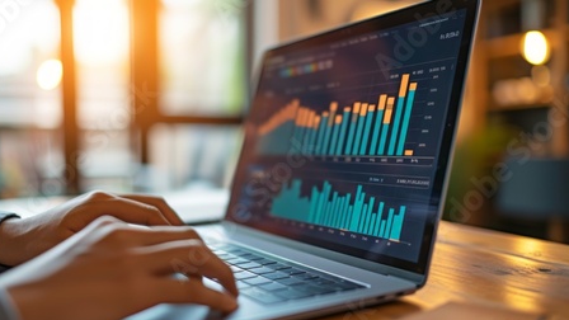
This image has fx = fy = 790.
camera to the laptop trackpad distance pls
Use cm. Roughly is fine. Spell it out. -> seventy-seven centimetres
How far are the laptop trackpad near 173,319 and the laptop keyboard near 277,276 from each other, in cm? Roughly is fine. Spell it out. -> eighteen centimetres
